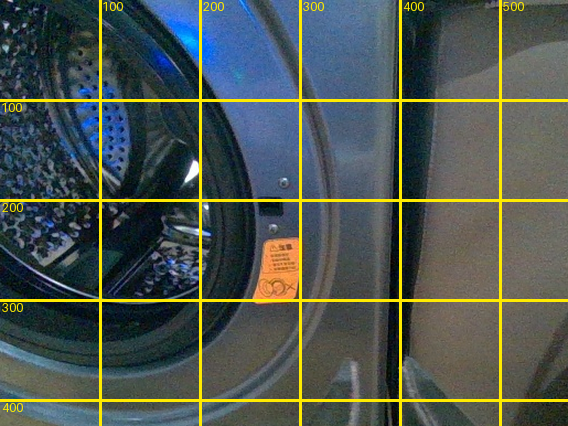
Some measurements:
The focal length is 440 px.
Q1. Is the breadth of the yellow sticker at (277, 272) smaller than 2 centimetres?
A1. No.

